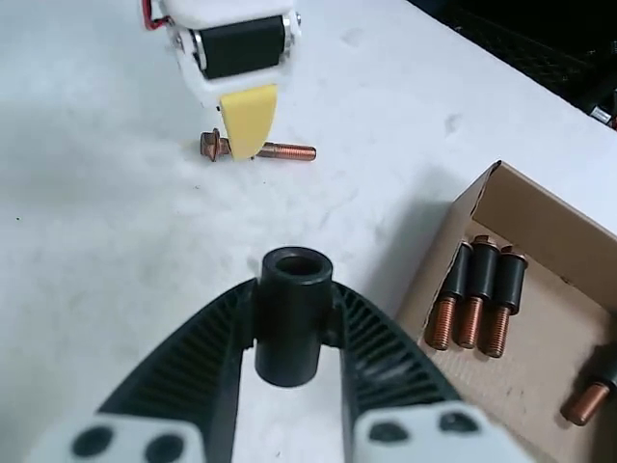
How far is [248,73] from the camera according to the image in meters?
0.17

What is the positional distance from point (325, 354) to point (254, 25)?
15.6 centimetres

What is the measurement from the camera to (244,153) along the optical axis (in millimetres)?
206

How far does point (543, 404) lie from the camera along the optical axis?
0.25 metres

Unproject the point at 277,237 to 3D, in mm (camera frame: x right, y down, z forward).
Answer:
(-24, 3, 251)

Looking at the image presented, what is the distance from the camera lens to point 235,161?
0.890ft

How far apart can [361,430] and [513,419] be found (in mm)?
199

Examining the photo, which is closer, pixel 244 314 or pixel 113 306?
pixel 244 314

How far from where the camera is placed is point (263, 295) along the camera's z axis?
12.3 cm

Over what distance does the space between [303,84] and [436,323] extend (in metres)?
0.20

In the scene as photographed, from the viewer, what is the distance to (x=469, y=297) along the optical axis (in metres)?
0.25

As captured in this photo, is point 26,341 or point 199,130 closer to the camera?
point 26,341

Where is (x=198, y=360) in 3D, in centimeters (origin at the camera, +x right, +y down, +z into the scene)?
(-2.6, 2.8, 9.5)

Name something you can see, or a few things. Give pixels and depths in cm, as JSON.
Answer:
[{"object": "black sleeve", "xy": [291, 323], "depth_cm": 12.2}]

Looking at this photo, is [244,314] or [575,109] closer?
[244,314]

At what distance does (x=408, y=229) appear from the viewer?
28.3 centimetres

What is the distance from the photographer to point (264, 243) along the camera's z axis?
24.7 cm

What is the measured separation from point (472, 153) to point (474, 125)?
32 millimetres
